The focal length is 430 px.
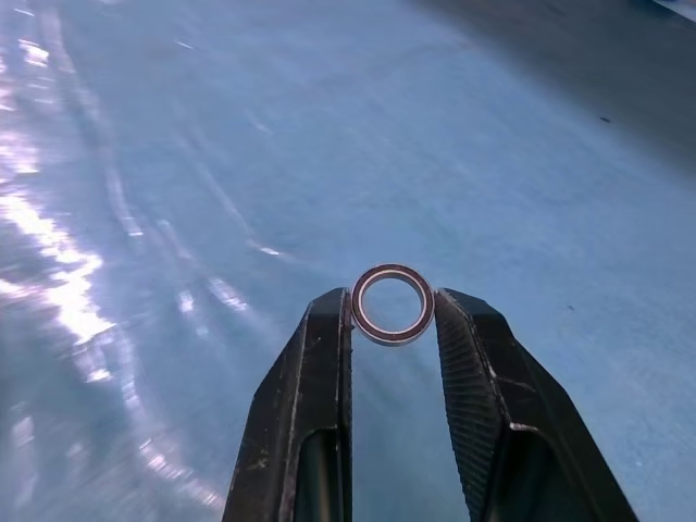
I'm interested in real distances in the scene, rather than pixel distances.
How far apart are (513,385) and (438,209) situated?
0.132 m

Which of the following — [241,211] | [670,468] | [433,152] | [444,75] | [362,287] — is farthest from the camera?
[444,75]

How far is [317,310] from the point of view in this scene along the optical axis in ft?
0.274

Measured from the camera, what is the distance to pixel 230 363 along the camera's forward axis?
13.9cm

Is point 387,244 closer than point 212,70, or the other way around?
point 387,244

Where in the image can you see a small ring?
[392, 302]

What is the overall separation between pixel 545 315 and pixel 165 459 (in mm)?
138

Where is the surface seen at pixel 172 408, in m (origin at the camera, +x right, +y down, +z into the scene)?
(-0.052, 0.044, 0.129)

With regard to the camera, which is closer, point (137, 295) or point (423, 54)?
point (137, 295)

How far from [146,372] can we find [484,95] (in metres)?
0.226

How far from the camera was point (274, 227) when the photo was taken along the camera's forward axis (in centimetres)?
17.5

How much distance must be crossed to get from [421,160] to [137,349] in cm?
14.8

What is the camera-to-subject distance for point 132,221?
17.0 centimetres

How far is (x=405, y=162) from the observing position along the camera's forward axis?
8.10 inches

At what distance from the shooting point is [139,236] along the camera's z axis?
6.52 inches

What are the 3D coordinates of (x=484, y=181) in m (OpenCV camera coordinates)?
(0.067, -0.039, 0.203)

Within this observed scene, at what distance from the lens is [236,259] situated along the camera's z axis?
0.164m

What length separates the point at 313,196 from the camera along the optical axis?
18.7 centimetres
